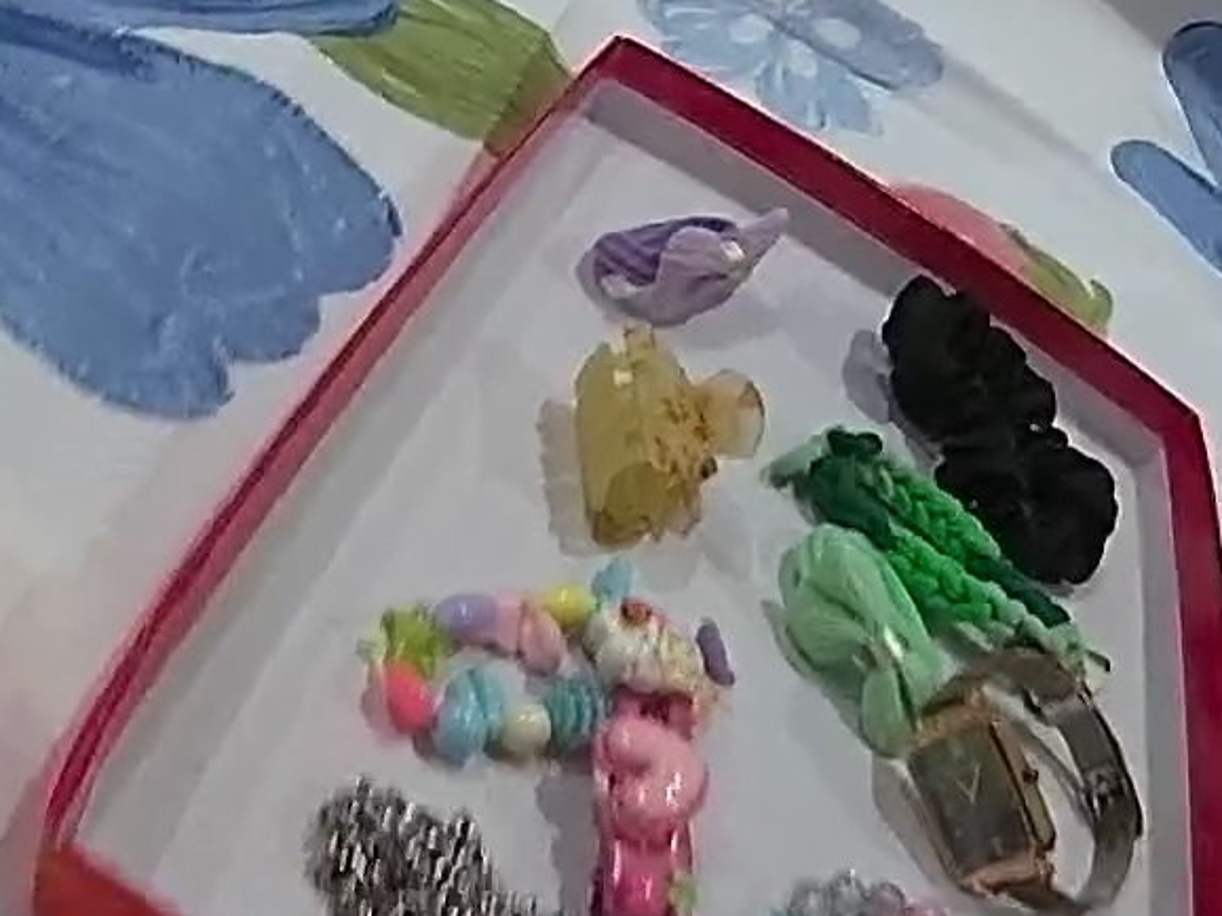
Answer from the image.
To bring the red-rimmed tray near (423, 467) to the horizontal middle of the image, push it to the right.
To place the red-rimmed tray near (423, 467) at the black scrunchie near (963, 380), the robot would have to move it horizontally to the right in the image.
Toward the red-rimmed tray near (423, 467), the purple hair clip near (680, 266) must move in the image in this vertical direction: down.
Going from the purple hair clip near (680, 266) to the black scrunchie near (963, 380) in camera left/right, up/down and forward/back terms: 2.9in to the right, 0.8in down and 1.0in forward.
